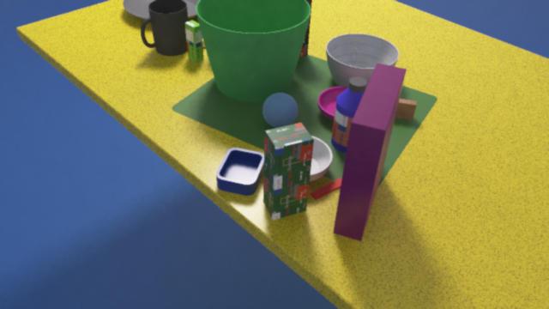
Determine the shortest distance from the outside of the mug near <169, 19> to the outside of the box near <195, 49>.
about 21 mm
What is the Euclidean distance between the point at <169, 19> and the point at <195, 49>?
about 84 mm
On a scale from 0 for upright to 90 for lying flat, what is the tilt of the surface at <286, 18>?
about 10°
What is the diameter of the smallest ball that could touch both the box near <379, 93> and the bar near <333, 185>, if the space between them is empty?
about 7 mm
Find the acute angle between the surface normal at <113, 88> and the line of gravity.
about 0°
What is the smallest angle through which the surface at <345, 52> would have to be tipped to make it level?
about 70°
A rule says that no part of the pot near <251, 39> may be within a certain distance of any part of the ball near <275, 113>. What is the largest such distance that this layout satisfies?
about 41 mm
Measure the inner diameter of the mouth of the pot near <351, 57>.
about 150 mm
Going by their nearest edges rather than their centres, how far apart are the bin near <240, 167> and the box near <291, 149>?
about 24 mm
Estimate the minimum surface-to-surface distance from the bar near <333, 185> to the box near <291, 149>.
about 21 mm
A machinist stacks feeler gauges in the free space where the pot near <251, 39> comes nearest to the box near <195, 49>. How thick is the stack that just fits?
about 45 mm
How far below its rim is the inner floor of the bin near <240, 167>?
about 21 mm
